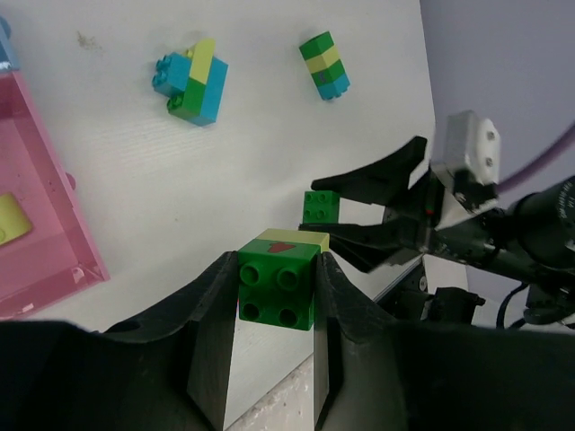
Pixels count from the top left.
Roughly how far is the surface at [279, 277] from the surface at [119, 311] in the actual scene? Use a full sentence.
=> The Euclidean distance from the surface at [279, 277] to the surface at [119, 311] measures 0.261 m.
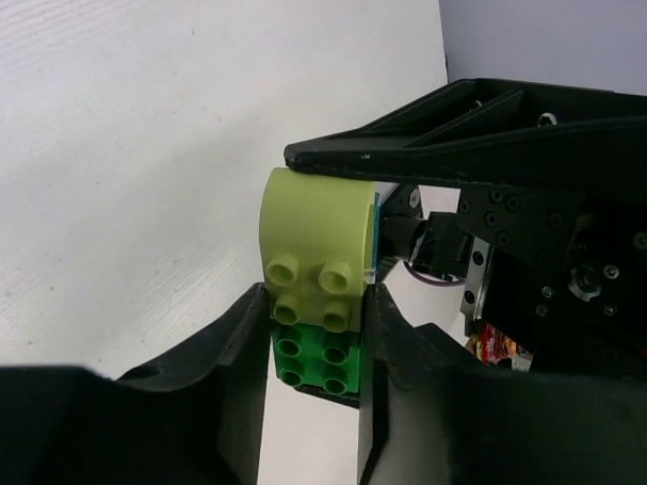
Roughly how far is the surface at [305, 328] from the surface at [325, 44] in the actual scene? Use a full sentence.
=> The Euclidean distance from the surface at [305, 328] to the surface at [325, 44] measures 0.375 m.
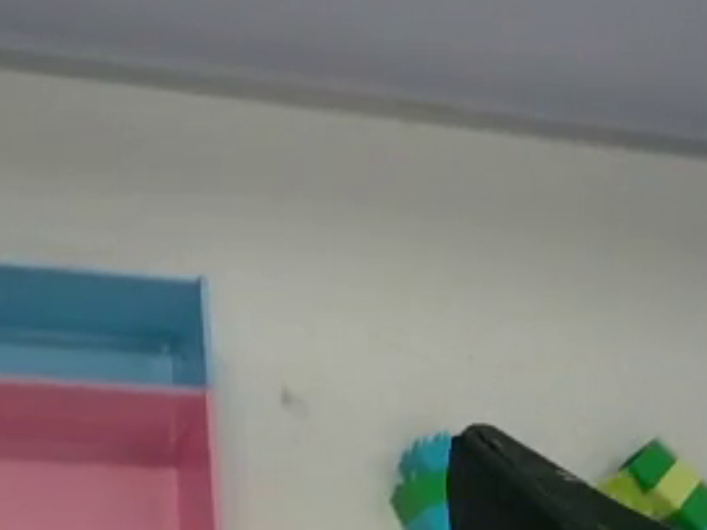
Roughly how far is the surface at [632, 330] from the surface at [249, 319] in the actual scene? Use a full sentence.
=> The Euclidean distance from the surface at [632, 330] to the surface at [249, 319] measures 0.291 m.
